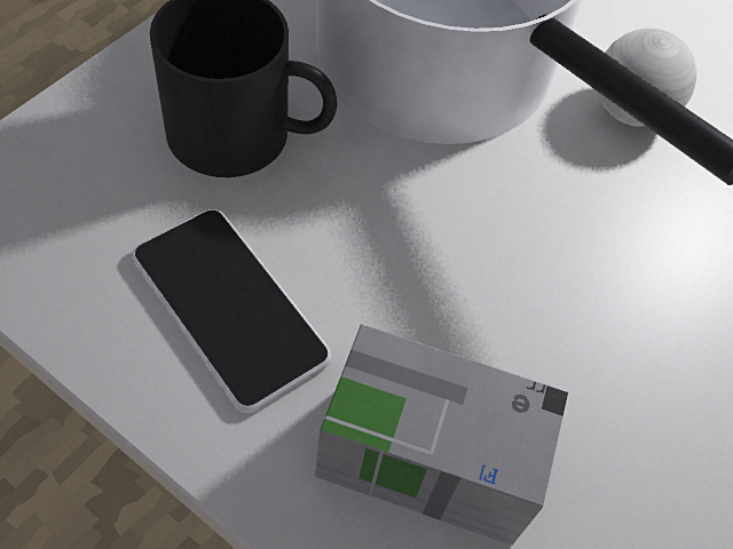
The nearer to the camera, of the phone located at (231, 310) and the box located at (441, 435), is the box.
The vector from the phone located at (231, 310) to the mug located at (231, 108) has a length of 13.2 centimeters.
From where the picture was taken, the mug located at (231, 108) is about 58.1 centimeters away.
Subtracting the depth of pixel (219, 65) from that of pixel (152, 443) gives -13.5 centimeters.
